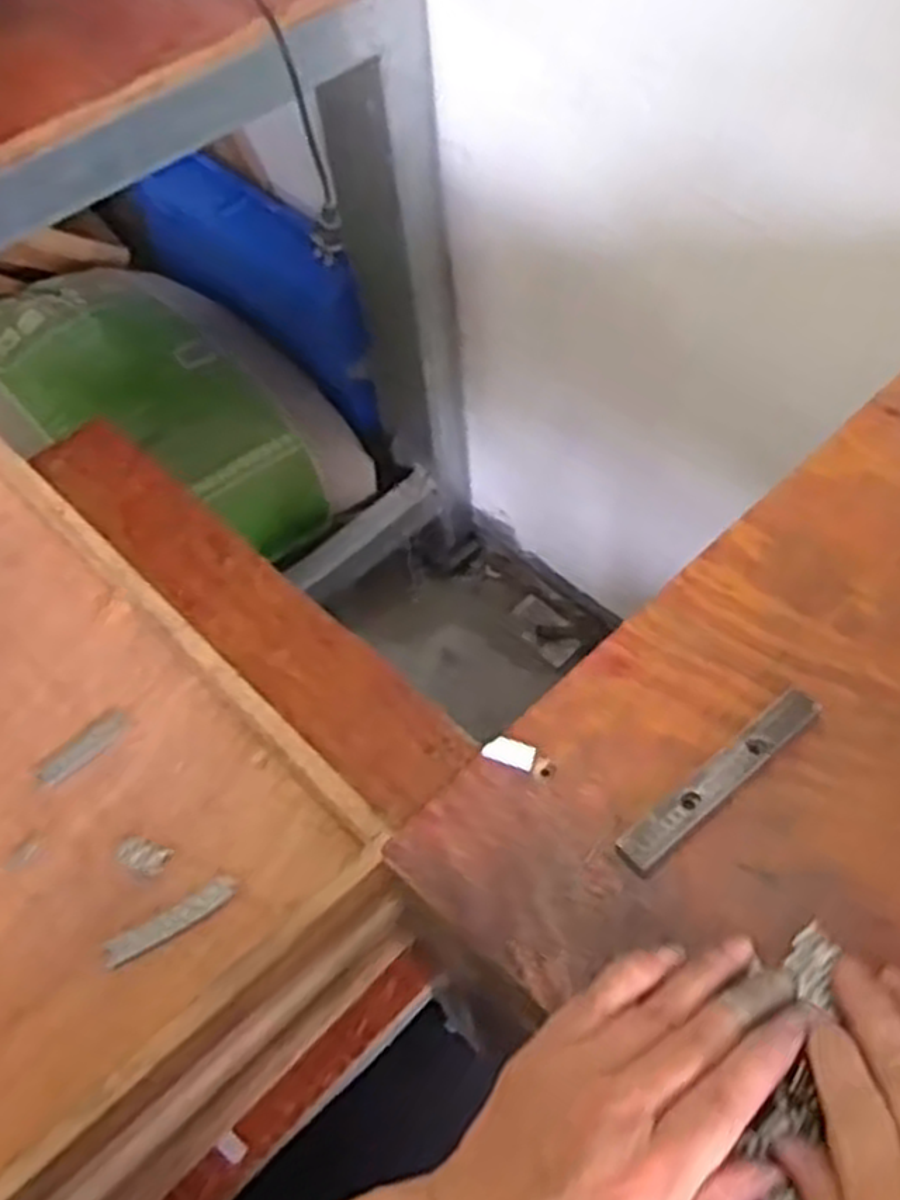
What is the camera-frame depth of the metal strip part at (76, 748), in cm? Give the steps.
Opposite edges: (38, 784), (127, 714)
True size across the line of sight: about 5.4 cm
Apparent size = sqrt((127 - 38)^2 + (784 - 714)^2) = 113 px
Focal length: about 1050 px
Depth = focal length * true size / apparent size = 1050 * 5.4 / 113 = 50.2 cm
